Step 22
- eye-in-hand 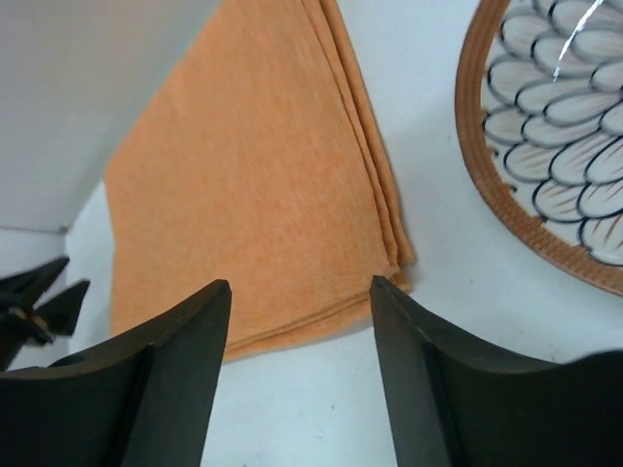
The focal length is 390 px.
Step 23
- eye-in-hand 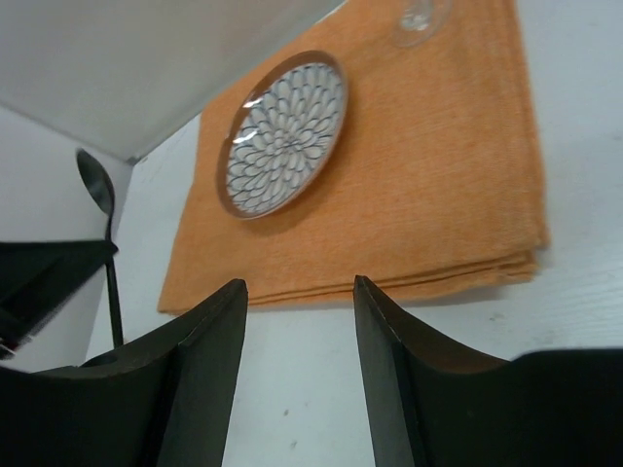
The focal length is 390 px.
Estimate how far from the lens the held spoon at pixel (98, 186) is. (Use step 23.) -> Close to 281mm.
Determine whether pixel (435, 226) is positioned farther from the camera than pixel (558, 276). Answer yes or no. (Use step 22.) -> yes
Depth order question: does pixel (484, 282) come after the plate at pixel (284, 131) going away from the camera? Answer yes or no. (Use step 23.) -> no
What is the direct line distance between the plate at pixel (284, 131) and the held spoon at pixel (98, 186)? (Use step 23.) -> About 236mm apart.
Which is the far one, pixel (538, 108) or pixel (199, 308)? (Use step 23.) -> I think pixel (538, 108).
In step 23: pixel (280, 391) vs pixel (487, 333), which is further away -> Pixel (280, 391) is the farther one.
